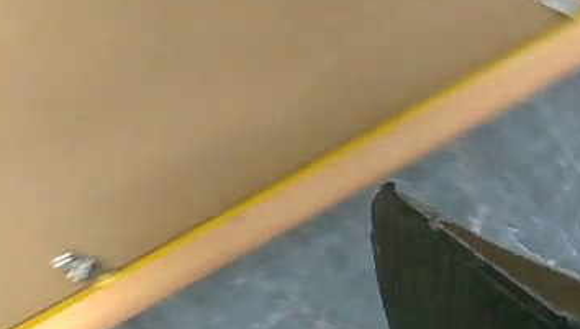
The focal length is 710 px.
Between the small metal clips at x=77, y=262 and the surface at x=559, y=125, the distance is 20 cm.
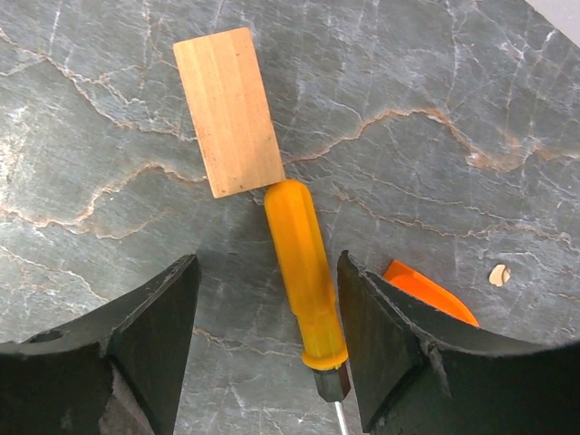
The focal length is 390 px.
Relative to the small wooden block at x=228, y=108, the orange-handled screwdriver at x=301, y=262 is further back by 2 cm.
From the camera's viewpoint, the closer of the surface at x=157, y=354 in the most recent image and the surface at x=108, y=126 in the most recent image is the surface at x=157, y=354 in the most recent image.
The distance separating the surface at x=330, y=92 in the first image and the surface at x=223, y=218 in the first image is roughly 6 cm.
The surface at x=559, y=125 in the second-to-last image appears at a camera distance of 30 cm.
